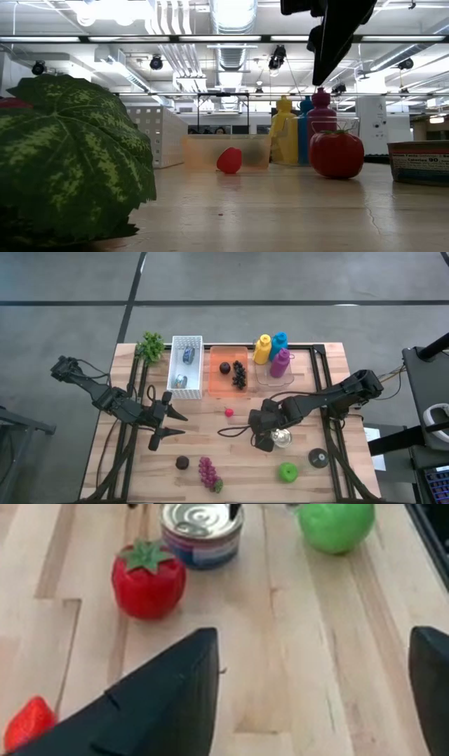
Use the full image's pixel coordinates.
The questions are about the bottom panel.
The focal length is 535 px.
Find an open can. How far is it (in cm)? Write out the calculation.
Position in the image: (199, 527)
Opposite edges: (161, 527), (241, 527)
Apparent size = 241 - 161 = 80 px
Actual size ≈ 7.7 cm
Depth = focal length × actual size / apparent size = 535 × 7.7 / 80 = 51.5 cm
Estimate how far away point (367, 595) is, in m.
0.535
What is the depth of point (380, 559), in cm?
57.9
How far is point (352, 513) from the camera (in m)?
0.536
